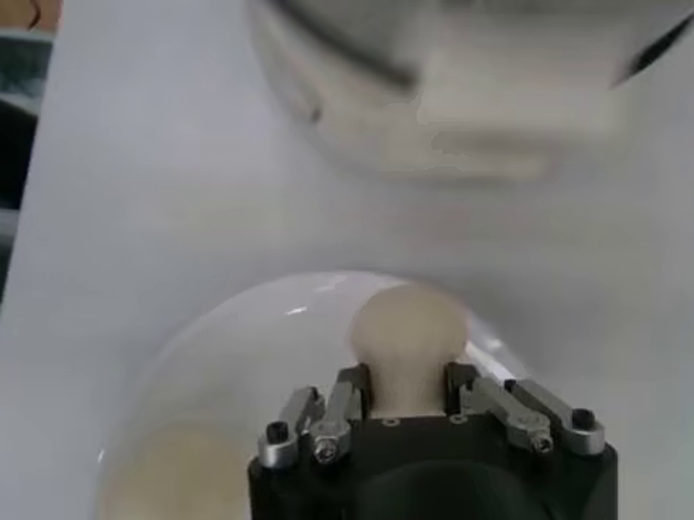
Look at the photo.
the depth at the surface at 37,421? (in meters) about 0.334 m
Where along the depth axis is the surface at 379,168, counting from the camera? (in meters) about 0.377 m
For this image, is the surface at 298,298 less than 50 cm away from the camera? yes
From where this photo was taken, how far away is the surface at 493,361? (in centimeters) about 34.4 cm
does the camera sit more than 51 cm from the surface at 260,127 no
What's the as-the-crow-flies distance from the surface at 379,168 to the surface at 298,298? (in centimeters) about 12.3 cm
